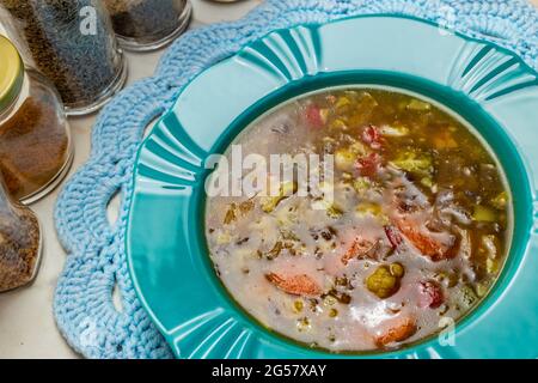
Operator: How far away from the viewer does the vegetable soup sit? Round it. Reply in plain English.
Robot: Approximately 65 centimeters.
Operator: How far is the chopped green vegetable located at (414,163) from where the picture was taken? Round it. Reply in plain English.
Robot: Somewhere near 67 centimeters.
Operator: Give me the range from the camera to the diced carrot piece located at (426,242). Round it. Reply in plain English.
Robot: Close to 64 centimeters.
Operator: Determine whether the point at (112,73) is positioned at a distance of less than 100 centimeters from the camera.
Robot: Yes
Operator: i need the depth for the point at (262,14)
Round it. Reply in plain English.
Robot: Somewhere near 74 centimeters.
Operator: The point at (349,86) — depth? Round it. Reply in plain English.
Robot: 70 centimeters, roughly.
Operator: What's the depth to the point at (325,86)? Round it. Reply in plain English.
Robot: 70 centimeters.
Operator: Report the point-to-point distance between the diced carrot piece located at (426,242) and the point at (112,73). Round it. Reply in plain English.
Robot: My estimate is 21 centimeters.
